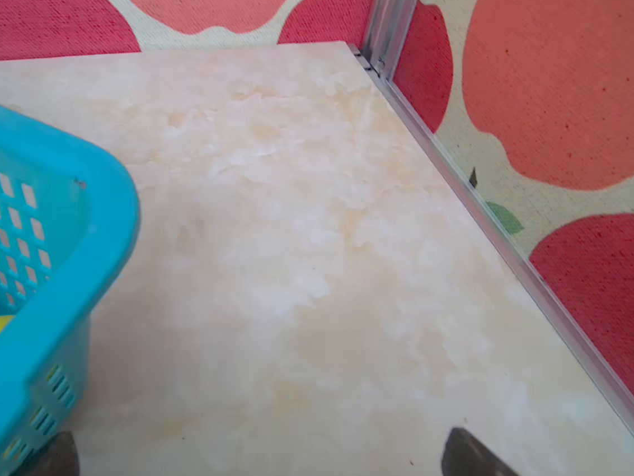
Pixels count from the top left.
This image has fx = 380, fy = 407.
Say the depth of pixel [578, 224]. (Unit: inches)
The camera is 11.6 inches from pixel [578, 224].
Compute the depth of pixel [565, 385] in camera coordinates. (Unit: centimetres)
Depth: 21.7 centimetres.
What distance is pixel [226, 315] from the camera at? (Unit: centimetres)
Estimated at 20.0 centimetres.
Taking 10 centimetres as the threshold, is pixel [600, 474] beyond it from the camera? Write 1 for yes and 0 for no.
1
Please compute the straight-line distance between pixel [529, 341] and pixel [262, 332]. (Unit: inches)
It comes to 5.8 inches.
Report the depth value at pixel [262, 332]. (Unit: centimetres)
Estimated at 19.8 centimetres.
